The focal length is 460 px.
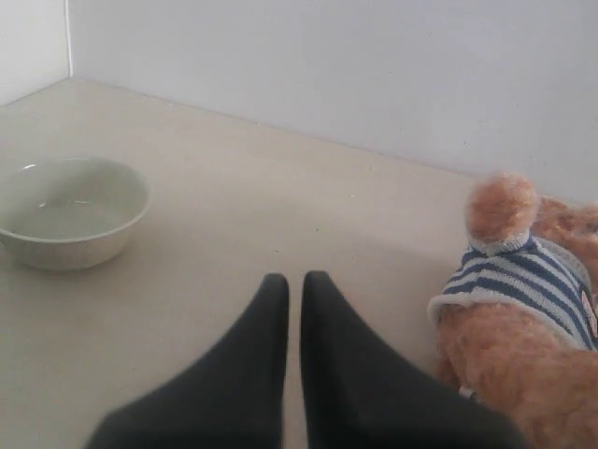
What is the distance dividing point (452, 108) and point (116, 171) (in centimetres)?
44.6

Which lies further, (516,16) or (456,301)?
(516,16)

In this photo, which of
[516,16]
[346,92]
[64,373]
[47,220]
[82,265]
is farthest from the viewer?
[346,92]

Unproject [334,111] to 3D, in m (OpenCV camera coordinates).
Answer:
(0.055, -0.133, 0.667)

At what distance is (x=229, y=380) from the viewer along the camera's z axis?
7.1 cm

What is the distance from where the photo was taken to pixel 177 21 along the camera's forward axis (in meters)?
0.640

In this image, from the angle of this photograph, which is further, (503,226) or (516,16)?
(516,16)

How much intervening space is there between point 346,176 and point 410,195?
87 mm

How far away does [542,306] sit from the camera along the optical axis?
28.7 centimetres

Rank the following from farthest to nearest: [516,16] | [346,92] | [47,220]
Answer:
[346,92], [516,16], [47,220]

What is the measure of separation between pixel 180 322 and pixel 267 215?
173 mm

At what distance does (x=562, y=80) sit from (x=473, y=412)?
0.639m

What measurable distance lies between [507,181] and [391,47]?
1.179ft

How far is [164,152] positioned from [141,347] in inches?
11.96

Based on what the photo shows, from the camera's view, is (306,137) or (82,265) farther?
(306,137)

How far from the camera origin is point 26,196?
392 millimetres

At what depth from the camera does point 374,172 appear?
0.633 m

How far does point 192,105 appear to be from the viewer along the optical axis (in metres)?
0.706

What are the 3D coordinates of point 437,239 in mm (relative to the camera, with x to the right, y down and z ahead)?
(156, 40, 512)

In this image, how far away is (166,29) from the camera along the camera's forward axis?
649 mm

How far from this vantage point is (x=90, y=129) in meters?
0.594

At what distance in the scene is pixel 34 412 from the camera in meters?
0.275

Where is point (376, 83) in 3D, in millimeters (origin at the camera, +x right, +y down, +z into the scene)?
(108, -165, 635)
